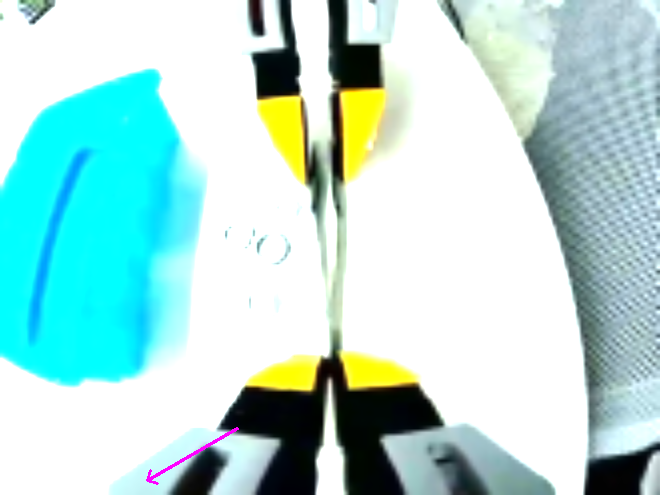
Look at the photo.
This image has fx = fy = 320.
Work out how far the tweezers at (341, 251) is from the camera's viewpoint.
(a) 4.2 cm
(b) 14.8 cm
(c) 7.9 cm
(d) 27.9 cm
(b)

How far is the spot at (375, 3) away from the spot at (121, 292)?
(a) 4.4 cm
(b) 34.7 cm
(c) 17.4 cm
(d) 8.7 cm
(c)

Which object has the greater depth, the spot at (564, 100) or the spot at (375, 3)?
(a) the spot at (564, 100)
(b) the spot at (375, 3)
(a)

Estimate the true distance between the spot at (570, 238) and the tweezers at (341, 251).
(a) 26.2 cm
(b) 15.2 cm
(b)

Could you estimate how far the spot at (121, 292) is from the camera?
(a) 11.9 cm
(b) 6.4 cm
(a)

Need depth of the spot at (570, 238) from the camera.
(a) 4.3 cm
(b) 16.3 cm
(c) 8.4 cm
(b)

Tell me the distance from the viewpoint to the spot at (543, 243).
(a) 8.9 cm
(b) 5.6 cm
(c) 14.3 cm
(c)

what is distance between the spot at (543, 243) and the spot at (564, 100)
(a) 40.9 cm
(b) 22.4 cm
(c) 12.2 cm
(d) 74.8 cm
(c)

